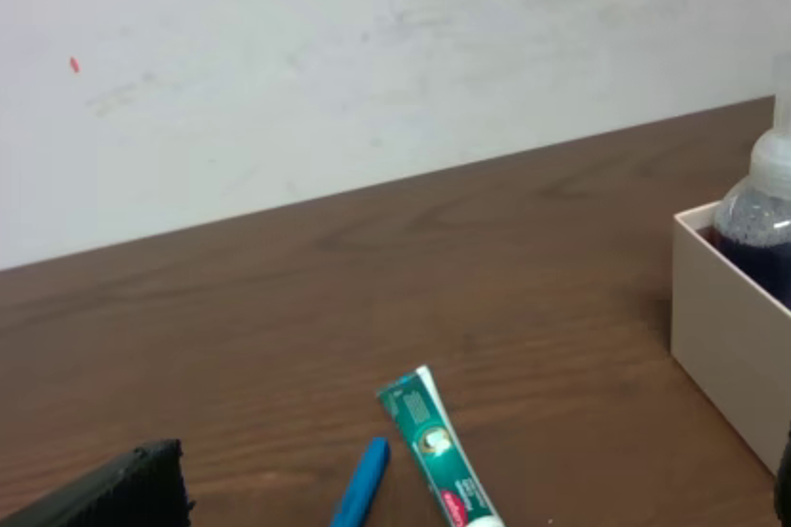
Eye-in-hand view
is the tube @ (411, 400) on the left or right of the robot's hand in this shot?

Left.

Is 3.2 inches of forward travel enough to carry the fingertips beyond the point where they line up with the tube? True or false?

False.

